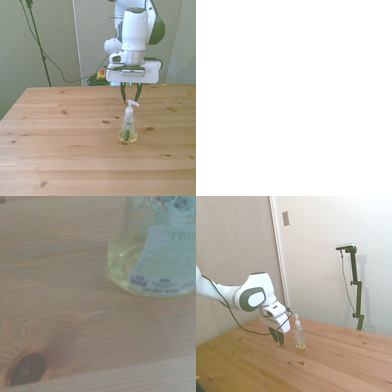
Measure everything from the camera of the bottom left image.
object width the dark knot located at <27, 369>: 0.9 in
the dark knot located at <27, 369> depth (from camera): 9.2 in
